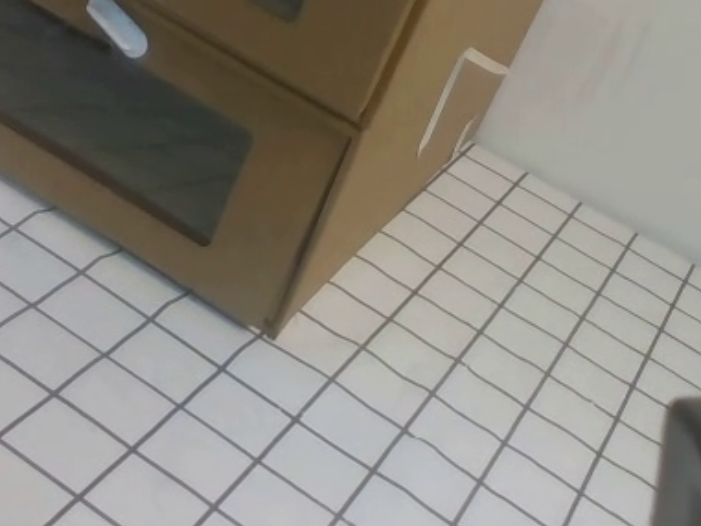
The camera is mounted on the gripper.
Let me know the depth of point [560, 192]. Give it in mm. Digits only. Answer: 874
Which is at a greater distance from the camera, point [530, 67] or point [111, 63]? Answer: point [530, 67]
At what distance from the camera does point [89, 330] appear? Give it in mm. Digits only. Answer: 571
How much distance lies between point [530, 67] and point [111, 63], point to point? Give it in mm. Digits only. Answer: 383
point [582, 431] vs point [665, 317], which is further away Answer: point [665, 317]
